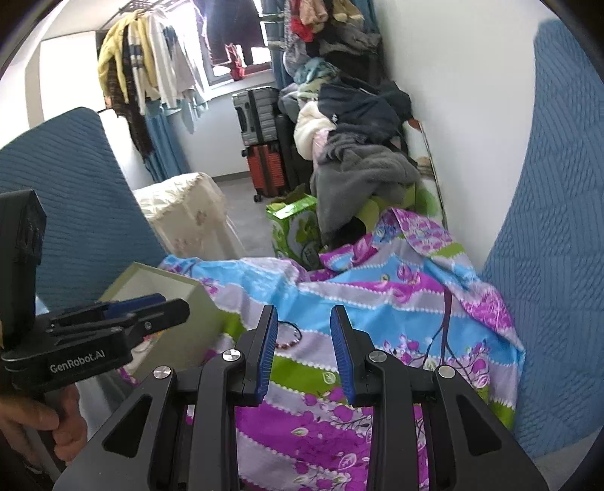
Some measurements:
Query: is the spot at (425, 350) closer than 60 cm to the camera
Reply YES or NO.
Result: YES
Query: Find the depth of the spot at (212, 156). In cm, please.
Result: The depth is 218.4 cm.
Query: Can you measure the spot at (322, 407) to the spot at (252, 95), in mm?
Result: roughly 1604 mm
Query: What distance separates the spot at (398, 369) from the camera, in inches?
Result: 2.7 in from the camera.
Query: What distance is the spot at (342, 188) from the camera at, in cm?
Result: Roughly 61.6 cm.
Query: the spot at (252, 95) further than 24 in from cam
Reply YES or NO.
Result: YES
